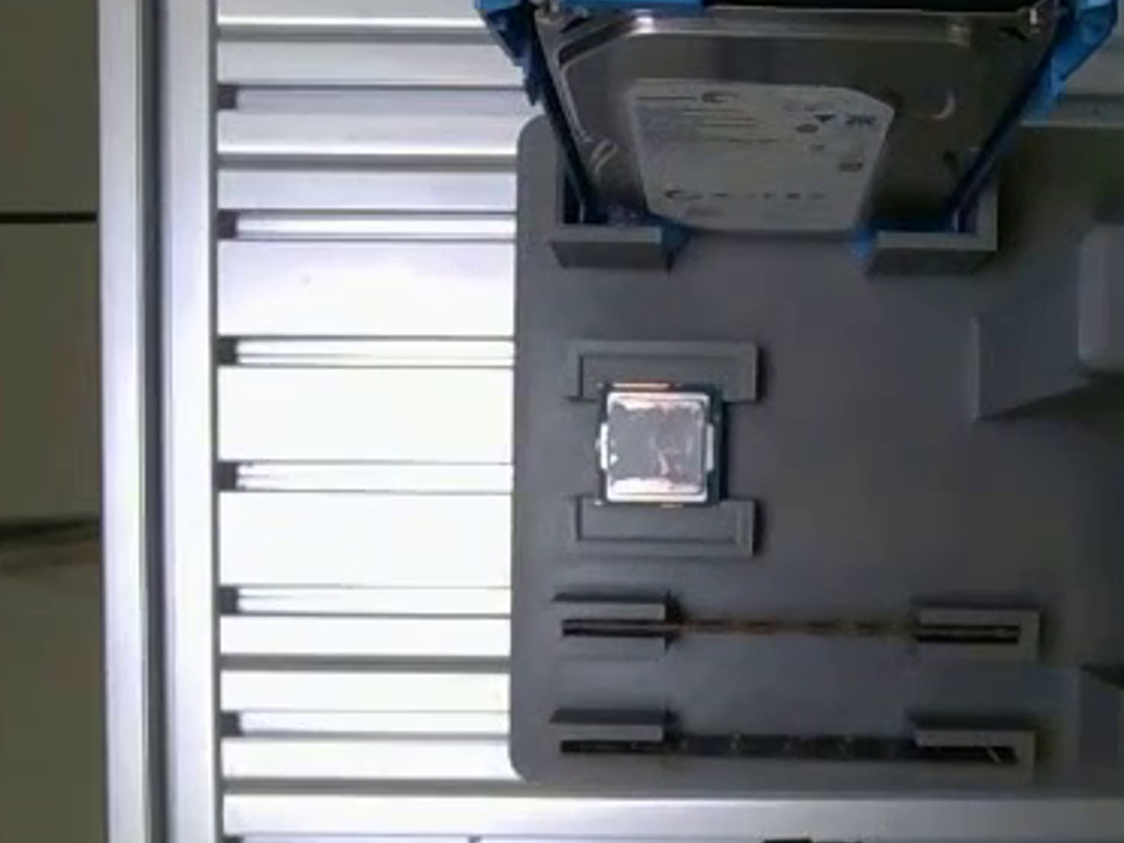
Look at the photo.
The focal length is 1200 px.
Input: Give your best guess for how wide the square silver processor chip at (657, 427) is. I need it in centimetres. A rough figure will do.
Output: 4 centimetres.
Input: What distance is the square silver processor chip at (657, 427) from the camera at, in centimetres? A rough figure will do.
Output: 36 centimetres.
